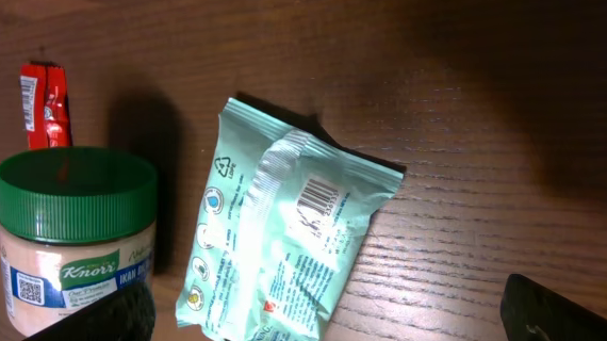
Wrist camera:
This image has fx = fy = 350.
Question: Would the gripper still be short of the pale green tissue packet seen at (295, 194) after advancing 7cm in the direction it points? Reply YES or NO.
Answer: NO.

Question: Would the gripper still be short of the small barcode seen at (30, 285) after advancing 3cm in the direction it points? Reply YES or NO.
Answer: YES.

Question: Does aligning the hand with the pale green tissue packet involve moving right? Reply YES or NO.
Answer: NO.

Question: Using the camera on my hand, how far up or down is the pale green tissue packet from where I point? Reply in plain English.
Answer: 0.8cm up in the tool frame.

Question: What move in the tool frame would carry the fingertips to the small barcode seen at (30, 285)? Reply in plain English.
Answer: You'd move 13.2cm to the left, 3.5cm down and 4.8cm forward.

